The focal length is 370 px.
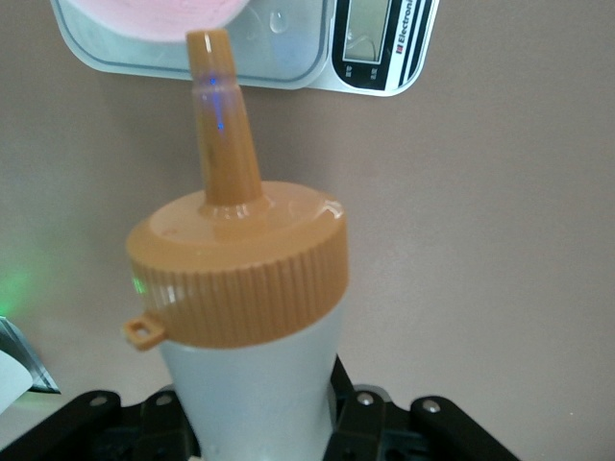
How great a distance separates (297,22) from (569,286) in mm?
310

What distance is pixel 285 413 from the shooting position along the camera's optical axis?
9.4 centimetres

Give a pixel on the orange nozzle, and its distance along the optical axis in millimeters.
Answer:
[223,126], 257 millimeters

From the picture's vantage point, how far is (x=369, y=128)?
0.254m

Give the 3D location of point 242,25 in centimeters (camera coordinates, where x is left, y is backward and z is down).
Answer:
(3.5, -19.0, -10.6)

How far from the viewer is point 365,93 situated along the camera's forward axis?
0.720 ft

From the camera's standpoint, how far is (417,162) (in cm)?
26.6

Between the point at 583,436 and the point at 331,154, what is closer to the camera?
the point at 331,154

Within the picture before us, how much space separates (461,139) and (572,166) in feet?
0.262

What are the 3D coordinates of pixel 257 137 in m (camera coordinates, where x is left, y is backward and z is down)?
(0.038, -0.267, -0.068)

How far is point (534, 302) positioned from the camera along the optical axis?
0.338 meters

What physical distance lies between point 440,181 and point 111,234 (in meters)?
0.293

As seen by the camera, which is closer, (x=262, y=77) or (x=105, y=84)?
(x=262, y=77)

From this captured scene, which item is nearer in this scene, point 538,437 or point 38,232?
point 38,232

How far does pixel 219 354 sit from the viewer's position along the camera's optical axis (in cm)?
7.7

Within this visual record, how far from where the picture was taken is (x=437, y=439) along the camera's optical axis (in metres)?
0.096

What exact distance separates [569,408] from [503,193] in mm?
335

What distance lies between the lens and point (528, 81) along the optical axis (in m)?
0.224
